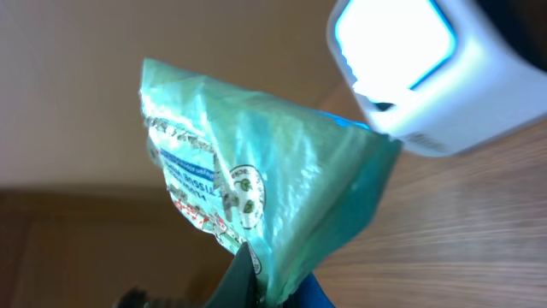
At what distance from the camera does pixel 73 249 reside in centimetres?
85.5

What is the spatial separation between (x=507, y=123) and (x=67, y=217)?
3.581ft

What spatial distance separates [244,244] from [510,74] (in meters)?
0.154

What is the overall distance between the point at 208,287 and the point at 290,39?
835mm

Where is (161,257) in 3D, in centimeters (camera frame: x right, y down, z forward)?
(-36.0, 34.4, 90.3)

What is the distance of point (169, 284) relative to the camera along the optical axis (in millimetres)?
881

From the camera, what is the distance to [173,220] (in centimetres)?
94.9

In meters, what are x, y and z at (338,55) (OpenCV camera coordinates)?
(0.057, -0.083, 0.234)

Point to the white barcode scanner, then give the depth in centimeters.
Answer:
[414,73], 17.1 centimeters

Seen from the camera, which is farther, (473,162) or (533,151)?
(473,162)

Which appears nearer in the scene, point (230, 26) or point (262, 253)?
point (262, 253)

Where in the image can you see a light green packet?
[266, 162]

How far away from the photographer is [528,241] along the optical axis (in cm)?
16.1

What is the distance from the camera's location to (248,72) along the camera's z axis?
365 millimetres

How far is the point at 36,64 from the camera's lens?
33.2cm

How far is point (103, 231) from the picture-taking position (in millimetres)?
890

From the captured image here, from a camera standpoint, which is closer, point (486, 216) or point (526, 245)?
point (526, 245)

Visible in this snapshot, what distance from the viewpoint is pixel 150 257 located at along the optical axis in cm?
89.7

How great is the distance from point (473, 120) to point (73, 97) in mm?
473
